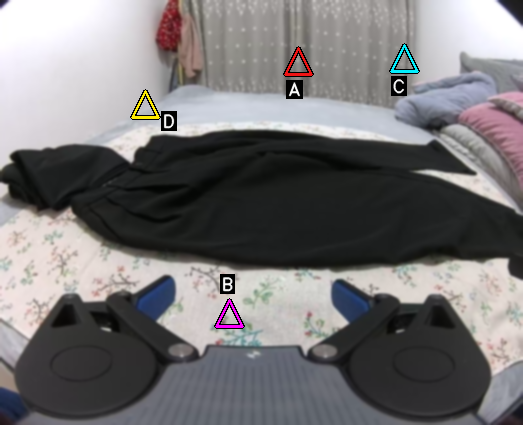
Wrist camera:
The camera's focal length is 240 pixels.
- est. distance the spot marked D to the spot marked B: 2.2 m
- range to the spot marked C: 1.6 m
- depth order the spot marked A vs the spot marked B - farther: The spot marked A
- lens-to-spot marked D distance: 1.8 m
